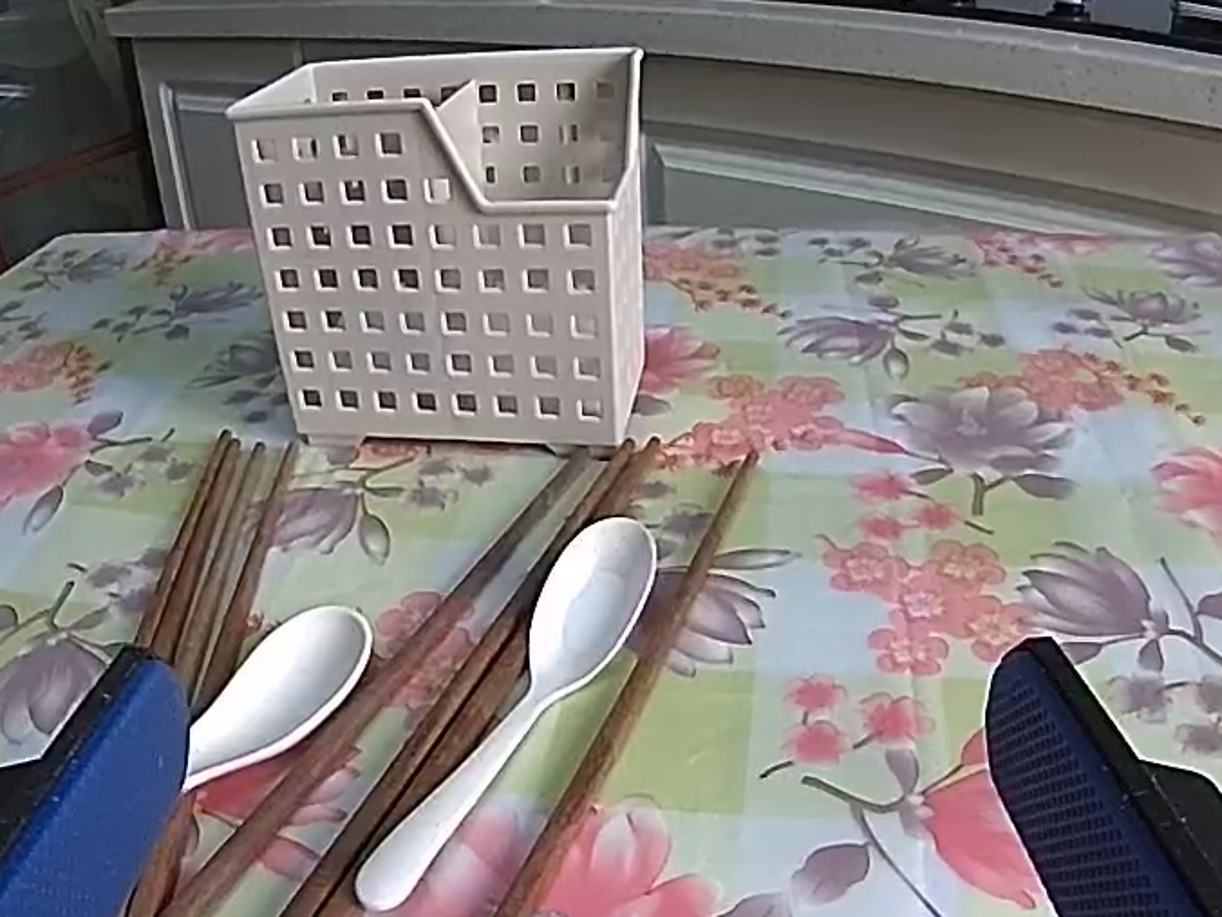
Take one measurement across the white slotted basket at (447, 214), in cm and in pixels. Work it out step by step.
Real span: about 16.3 cm
Edges: (434, 57), (437, 439)
Span in the image = sqrt((437 - 434)^2 + (439 - 57)^2) = 382 px
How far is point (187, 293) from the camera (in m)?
0.64
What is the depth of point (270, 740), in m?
0.30
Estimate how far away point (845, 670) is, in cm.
33.1
